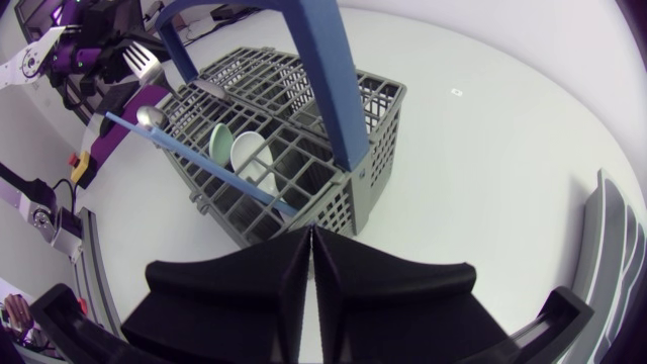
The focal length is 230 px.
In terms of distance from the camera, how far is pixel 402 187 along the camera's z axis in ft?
0.768

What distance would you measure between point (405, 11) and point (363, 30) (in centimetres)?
17.1

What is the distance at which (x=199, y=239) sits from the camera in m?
0.249

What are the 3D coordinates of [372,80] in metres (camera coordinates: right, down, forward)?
(0.041, -0.063, 0.149)

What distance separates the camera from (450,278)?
0.129 ft

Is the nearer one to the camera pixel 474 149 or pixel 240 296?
pixel 240 296

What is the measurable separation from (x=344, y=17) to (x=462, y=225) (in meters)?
0.585

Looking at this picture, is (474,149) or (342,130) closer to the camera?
(342,130)

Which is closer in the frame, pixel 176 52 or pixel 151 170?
pixel 176 52

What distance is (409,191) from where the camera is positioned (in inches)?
9.03

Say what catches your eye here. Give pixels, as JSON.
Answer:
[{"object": "white spoon", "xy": [246, 154]}, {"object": "pale green spoon", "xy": [223, 142]}, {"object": "blue-handled utensil", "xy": [202, 161]}, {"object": "cutlery basket", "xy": [374, 192]}]

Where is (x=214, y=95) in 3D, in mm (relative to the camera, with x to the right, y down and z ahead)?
(-82, -62, 171)

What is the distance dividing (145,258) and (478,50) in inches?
28.59

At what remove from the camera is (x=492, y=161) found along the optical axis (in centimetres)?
22.3

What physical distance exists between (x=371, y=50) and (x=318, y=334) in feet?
1.516

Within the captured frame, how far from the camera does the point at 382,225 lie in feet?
0.711

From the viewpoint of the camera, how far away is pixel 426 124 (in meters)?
0.273

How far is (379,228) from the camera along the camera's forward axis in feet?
0.709
